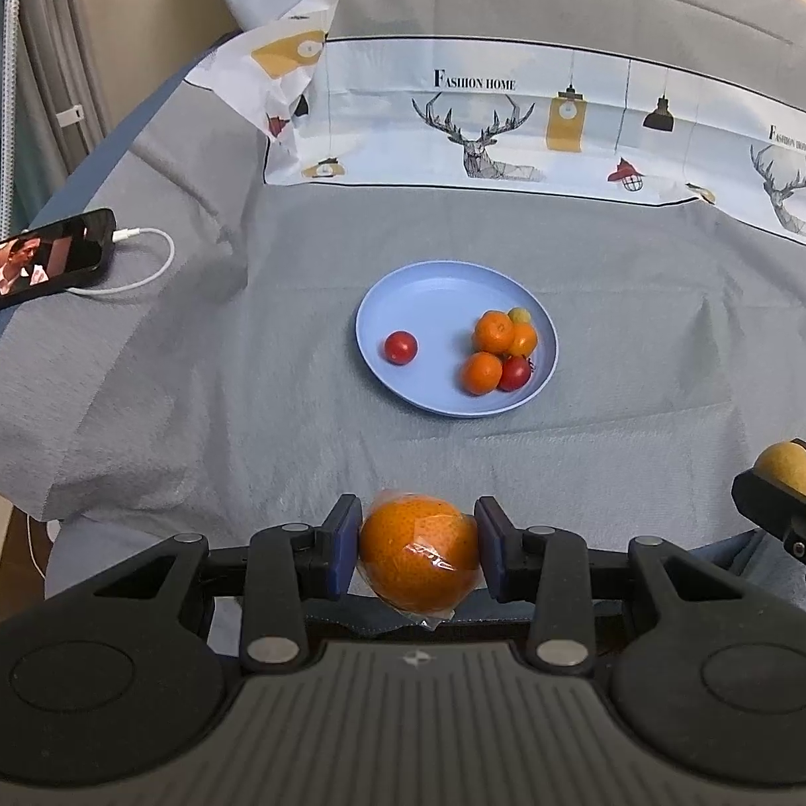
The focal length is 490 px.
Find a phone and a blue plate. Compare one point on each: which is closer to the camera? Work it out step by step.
Phone: pixel (32, 264), depth: about 27.6 cm
Blue plate: pixel (422, 297), depth: about 50.4 cm
Comparison: 27.6 < 50.4
Closer to the camera: phone
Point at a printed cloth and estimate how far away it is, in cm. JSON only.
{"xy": [568, 125], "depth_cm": 68.6}
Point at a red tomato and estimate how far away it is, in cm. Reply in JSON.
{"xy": [400, 348], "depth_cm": 44.4}
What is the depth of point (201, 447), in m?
0.342
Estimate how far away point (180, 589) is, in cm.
7.2
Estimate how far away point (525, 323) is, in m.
0.479
